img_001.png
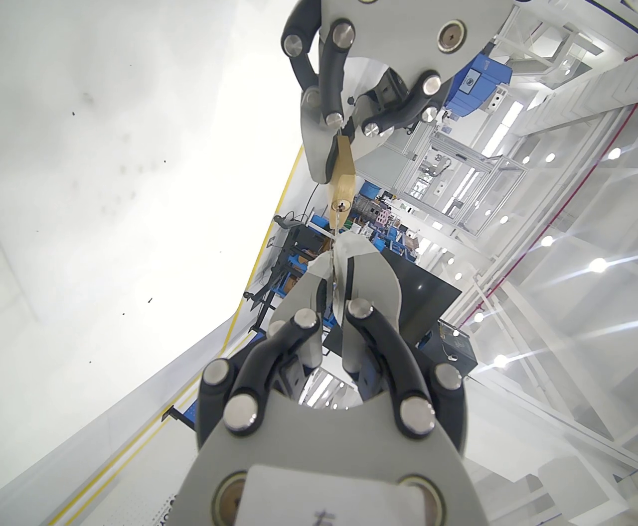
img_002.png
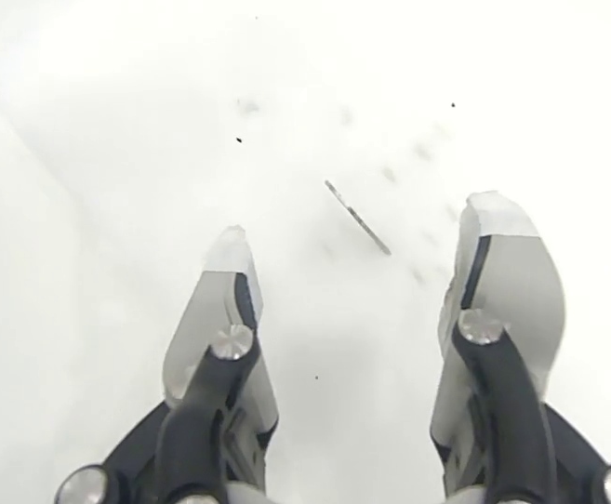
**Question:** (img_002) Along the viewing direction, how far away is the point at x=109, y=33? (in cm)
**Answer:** The distance between the lens and the point at x=109, y=33 is 20.1 centimetres.

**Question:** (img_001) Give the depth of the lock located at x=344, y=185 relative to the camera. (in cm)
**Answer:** The estimated depth of the lock located at x=344, y=185 from the camera is 12.7 centimetres.

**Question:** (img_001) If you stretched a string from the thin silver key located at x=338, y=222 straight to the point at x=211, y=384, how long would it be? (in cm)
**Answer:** The direct distance between the thin silver key located at x=338, y=222 and the point at x=211, y=384 works out to 10.4 centimetres.

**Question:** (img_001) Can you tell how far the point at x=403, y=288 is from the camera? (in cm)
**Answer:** The range from the camera to the point at x=403, y=288 is 211.6 centimetres.

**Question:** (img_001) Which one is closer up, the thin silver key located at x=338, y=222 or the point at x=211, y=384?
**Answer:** Between the thin silver key located at x=338, y=222 and the point at x=211, y=384, the one more in the foreground is the point at x=211, y=384.

